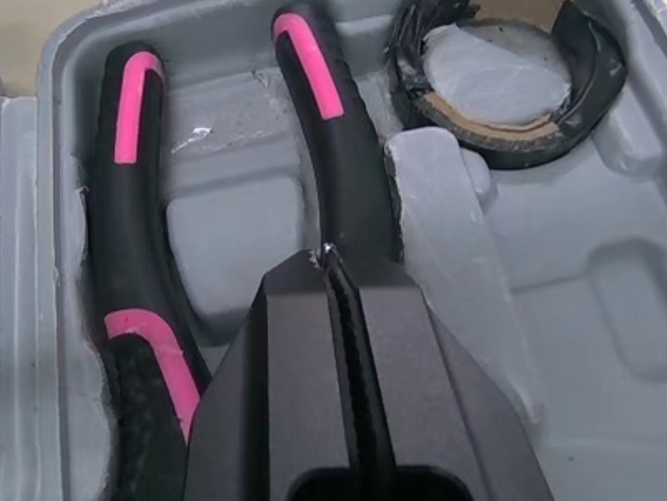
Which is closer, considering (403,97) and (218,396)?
(218,396)

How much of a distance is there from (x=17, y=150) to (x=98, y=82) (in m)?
0.025

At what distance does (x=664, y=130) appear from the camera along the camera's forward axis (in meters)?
0.129

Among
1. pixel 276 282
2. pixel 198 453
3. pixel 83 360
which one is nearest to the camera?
pixel 198 453

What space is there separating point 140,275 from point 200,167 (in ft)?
0.104

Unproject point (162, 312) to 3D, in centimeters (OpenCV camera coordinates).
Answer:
(-3.0, 1.1, 11.5)

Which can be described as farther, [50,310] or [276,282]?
[50,310]

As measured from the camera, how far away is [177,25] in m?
0.140

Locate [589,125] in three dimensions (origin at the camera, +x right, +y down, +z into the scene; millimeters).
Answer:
(49, -24, 131)

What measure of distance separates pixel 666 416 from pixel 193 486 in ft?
0.286

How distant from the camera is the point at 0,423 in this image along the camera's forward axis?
10.6 centimetres

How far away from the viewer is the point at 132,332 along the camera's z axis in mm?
112

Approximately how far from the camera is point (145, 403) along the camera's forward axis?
10.8cm

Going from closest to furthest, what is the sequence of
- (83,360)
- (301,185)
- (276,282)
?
(276,282) < (83,360) < (301,185)

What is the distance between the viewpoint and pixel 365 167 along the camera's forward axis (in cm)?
12.2

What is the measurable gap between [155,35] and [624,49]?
0.321 ft

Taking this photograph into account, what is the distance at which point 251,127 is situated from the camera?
0.465 feet

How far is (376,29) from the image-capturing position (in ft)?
0.484

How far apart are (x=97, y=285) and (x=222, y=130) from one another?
0.149 feet

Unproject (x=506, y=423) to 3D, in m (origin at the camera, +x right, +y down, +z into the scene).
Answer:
(0.017, 0.017, 0.068)

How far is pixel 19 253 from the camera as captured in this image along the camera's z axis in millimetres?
116

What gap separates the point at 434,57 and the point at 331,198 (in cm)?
4.7

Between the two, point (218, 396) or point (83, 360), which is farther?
point (83, 360)
